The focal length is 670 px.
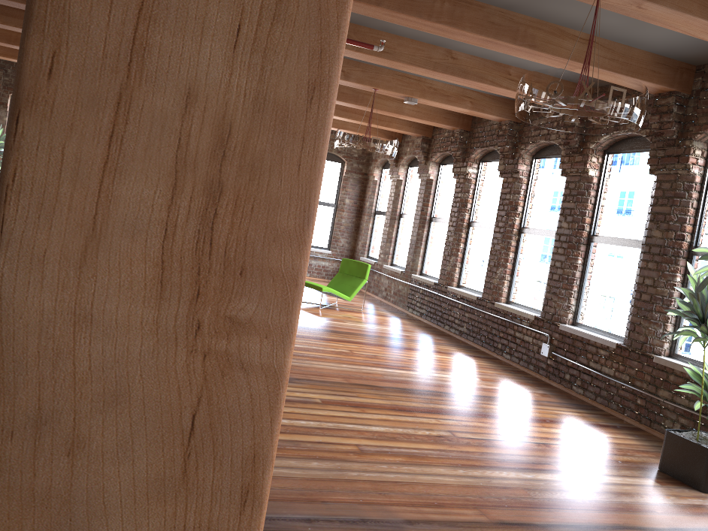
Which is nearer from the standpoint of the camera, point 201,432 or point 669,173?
point 201,432

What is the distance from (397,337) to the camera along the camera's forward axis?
29.4 ft

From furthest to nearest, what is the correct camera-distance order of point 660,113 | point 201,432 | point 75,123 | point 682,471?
point 660,113, point 682,471, point 201,432, point 75,123

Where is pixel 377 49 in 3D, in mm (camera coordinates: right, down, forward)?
(217, -1981, 6031)

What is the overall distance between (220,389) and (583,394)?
22.9 ft

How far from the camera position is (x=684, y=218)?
6.15m

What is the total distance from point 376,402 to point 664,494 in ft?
7.18

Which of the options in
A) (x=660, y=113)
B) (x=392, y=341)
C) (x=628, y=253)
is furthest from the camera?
(x=392, y=341)

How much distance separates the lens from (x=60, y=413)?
620 mm

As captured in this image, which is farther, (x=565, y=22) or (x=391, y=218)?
(x=391, y=218)

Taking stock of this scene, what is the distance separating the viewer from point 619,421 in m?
6.34

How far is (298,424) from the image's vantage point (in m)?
4.60

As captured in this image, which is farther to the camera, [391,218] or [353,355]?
[391,218]

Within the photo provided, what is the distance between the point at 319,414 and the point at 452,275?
5.83m

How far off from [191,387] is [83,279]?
5.8 inches

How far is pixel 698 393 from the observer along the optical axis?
513 centimetres

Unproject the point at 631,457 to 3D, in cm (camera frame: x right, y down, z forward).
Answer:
(215, 149, 521)

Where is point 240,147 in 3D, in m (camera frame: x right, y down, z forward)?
(-0.11, -0.11, 0.64)

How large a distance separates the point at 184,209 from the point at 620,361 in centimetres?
666

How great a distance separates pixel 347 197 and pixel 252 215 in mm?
14283

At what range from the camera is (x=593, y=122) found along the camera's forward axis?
4565 mm

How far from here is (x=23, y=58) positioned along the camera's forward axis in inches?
22.7

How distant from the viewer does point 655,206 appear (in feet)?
21.1
